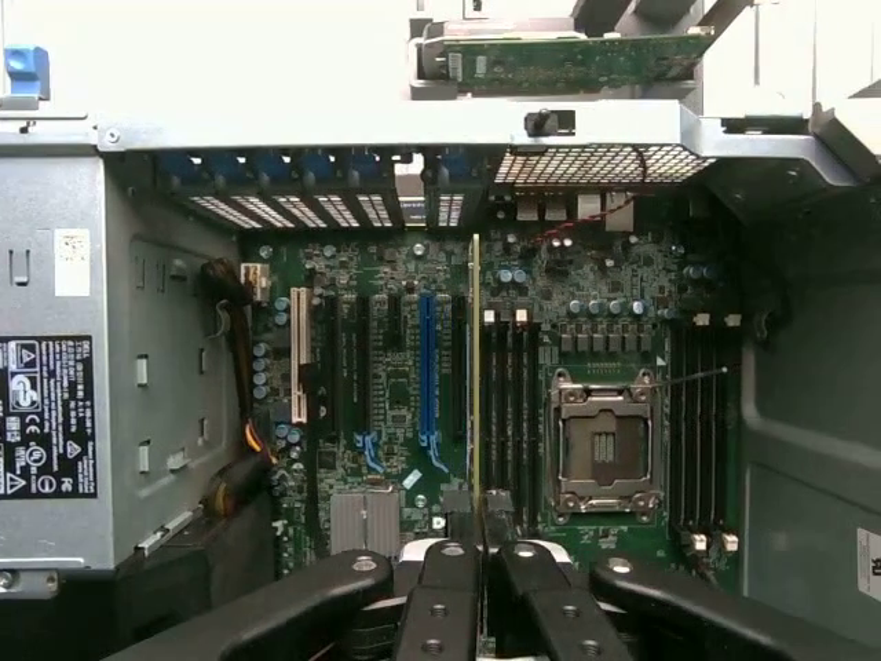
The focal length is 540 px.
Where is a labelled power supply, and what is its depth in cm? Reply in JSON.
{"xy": [48, 415], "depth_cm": 21.0}
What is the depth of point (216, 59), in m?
0.368
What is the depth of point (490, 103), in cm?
20.5
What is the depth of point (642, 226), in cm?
35.6
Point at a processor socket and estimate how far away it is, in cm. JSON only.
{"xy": [602, 446], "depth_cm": 35.5}
